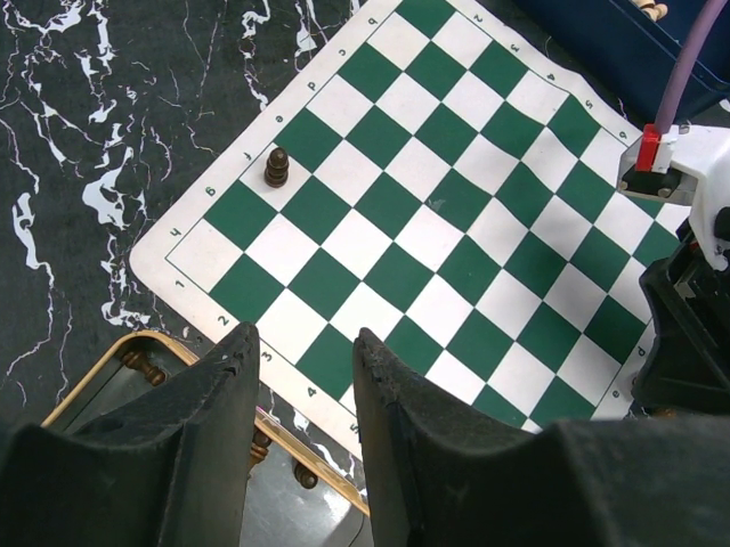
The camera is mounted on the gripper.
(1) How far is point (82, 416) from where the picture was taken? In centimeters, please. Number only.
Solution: 28.2
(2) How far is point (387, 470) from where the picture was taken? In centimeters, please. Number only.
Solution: 8.3
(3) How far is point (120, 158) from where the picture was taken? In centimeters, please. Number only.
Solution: 32.1
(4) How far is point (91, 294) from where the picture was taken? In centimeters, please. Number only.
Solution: 30.0
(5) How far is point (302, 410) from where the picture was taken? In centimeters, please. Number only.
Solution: 31.5
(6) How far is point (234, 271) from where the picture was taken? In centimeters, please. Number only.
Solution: 32.2
